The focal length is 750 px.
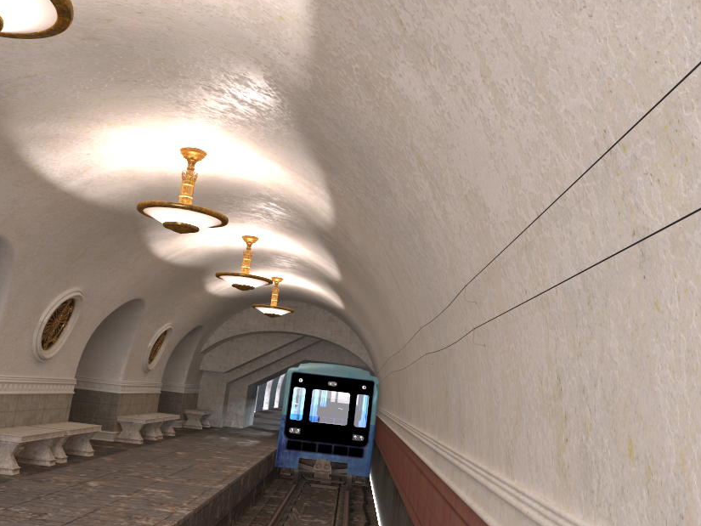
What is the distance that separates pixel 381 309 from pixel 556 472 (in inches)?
334

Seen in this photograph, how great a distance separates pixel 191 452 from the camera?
600 inches

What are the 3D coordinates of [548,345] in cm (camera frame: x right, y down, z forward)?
(72, 30, 273)

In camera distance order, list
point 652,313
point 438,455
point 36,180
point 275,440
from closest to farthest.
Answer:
point 652,313 < point 438,455 < point 36,180 < point 275,440

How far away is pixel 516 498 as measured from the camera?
3230 millimetres

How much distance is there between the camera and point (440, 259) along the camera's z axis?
4.88m

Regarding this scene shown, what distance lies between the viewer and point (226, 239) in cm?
1353

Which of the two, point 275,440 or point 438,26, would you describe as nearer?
point 438,26

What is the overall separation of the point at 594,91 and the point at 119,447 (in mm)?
14362

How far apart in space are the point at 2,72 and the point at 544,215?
5277 mm

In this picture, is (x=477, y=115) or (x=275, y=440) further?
(x=275, y=440)

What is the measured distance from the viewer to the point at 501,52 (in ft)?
7.83

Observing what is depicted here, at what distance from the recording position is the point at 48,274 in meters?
10.6

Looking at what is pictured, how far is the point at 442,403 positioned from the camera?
610 centimetres

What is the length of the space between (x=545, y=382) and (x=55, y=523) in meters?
6.10

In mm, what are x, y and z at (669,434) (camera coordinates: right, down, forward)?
(727, 390, 1708)

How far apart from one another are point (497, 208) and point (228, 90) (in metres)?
3.89

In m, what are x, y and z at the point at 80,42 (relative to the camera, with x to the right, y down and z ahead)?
(-2.12, -1.73, 5.93)

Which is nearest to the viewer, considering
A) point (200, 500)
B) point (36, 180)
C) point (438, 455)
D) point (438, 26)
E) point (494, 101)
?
point (494, 101)

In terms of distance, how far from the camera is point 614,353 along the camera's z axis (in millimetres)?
2043

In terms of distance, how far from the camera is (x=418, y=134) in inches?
155

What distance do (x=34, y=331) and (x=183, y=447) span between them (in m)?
5.83
